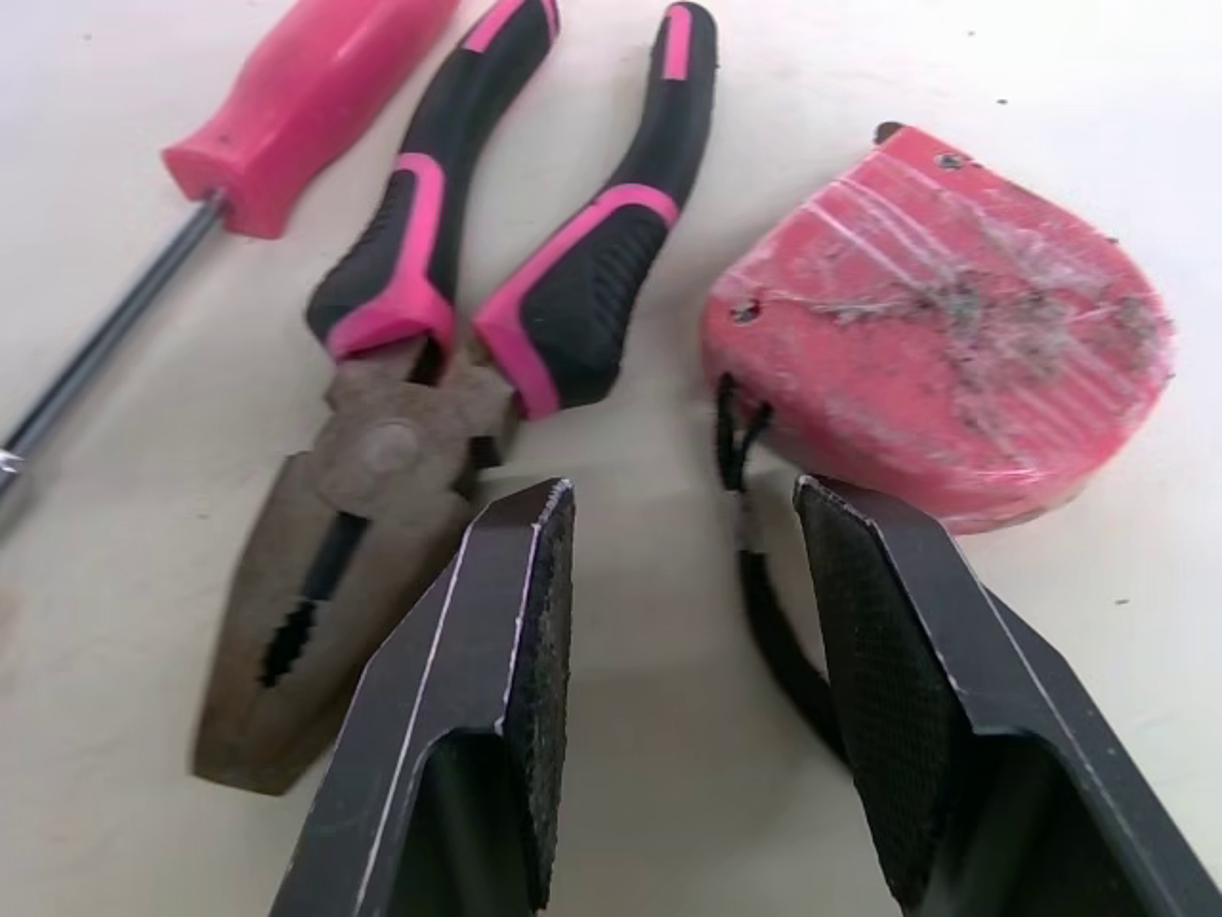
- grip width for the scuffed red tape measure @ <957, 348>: 6 centimeters.
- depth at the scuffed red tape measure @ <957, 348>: 10 centimeters.
